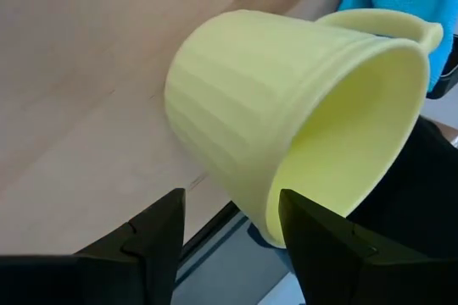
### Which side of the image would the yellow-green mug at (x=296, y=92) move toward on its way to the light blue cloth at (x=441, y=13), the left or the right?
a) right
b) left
a

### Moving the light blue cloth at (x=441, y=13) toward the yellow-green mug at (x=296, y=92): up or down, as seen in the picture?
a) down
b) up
a

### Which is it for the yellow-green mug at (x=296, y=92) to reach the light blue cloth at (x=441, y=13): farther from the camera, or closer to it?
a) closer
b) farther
b

